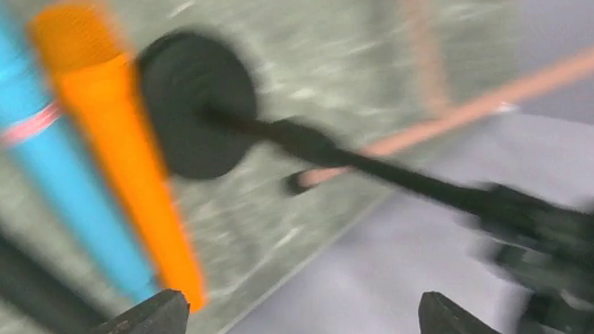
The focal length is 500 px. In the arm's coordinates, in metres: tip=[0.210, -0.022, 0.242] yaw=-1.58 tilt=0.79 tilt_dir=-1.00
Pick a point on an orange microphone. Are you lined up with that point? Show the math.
Orange microphone: pixel (86, 58)
Going straight down, the gripper lands at: (79, 146)
Offset right in the image ≈ 0.010 m
Offset up in the image ≈ 0.051 m
Image right, in the arm's axes = (cos(yaw), sin(yaw)) = (cos(-1.58), sin(-1.58)) = (-0.009, -1.000)
Image up, in the arm's axes = (-sin(yaw), cos(yaw)) = (1.000, -0.009)
Move = offset right · image right + offset up · image up = 0.010 · (-0.009, -1.000) + 0.051 · (1.000, -0.009) = (0.051, -0.010) m
Goal = tip + move = (0.210, -0.022) + (0.051, -0.010) = (0.261, -0.032) m
Length of the move = √(0.051² + (-0.010)²) = 0.052 m
Lined up (within 0.02 m)? 0.052 ≥ 0.02, so no
